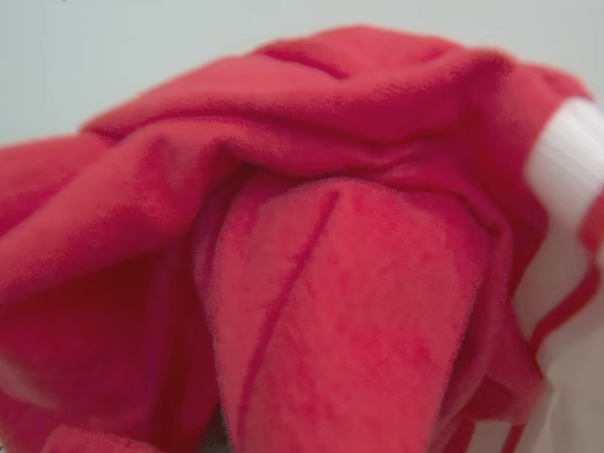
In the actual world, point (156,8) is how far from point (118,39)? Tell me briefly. About 0.043 m, straight-line.
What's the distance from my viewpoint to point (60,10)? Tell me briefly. Estimated at 0.413 m.
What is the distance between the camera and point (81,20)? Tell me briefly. Depth: 0.419 m.
